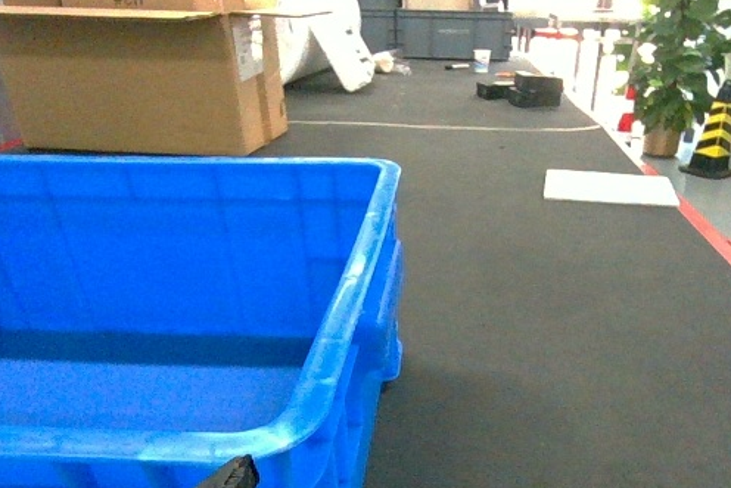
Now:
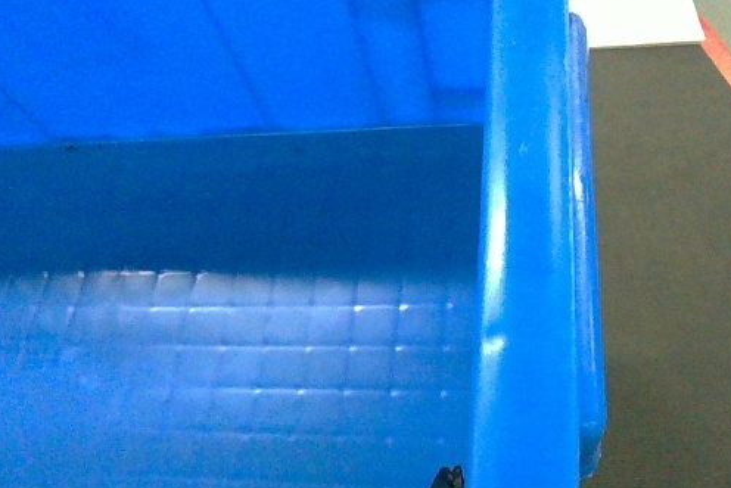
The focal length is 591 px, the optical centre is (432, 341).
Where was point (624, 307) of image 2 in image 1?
[607, 359]
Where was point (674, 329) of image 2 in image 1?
[649, 376]
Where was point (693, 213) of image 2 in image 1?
[668, 305]
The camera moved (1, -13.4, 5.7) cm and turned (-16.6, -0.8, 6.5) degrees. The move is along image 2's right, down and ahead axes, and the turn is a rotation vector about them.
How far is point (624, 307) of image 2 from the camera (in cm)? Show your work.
Same point in image 1: (607, 359)
Lens distortion: small
Corrected for the turn = (607, 359) rotated by (16.6, 0.8, -6.5) degrees = (614, 163)
Shift in y = 163 - 307 = -144 px
Pixels from centre = 163 - 341 = -178 px
Depth = (focal length * move down - pixels from centre * move ahead) / shift = (591 * (-13.4) - (-178) * 5.7) / (-144) = (-7919.4 - (-1014.6)) / (-144) = -6904.8 / (-144) = 48.0 cm
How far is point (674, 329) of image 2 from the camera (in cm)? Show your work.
Same point in image 1: (649, 376)
Lens distortion: small
Corrected for the turn = (649, 376) rotated by (16.6, 0.8, -6.5) degrees = (658, 176)
Shift in y = 176 - 329 = -153 px
Pixels from centre = 176 - 341 = -165 px
Depth = (focal length * move down - pixels from centre * move ahead) / shift = (591 * (-13.4) - (-165) * 5.7) / (-153) = (-7919.4 - (-940.5)) / (-153) = -6978.9 / (-153) = 45.6 cm
